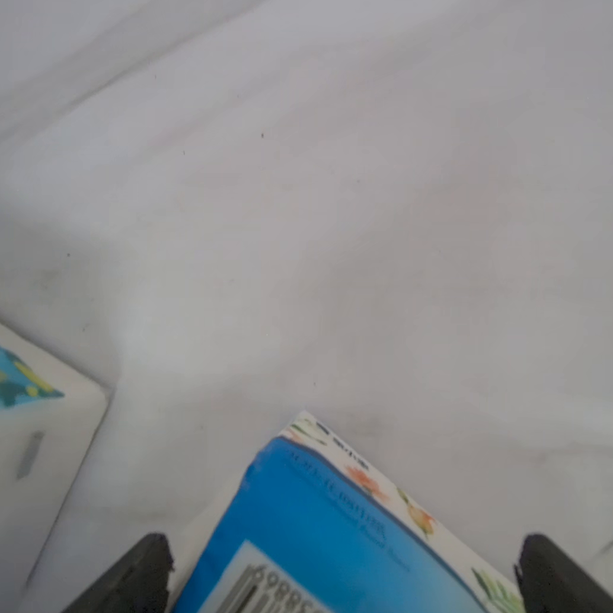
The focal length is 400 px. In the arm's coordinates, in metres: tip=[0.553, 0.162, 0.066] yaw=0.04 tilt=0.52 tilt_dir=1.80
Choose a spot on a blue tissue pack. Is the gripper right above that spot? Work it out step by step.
Blue tissue pack: at (342, 609)
Where the gripper would land: (345, 562)
Offset right in the picture ≈ 0.002 m
Offset up in the picture ≈ -0.001 m
Picture right, in the arm's axes = (cos(yaw), sin(yaw)) = (cos(0.04), sin(0.04)) = (0.999, 0.040)
Picture up, in the arm's axes = (-sin(yaw), cos(yaw)) = (-0.040, 0.999)
Move = offset right * picture right + offset up * picture up = 0.002 * (0.999, 0.040) + (-0.001) * (-0.040, 0.999) = (0.002, -0.001) m
Goal = tip + move = (0.553, 0.162) + (0.002, -0.001) = (0.555, 0.161) m
Length of the move = sqrt(0.002^2 + (-0.001)^2) = 0.002 m
Lined up (within 0.02 m)? 0.002 < 0.02, so yes
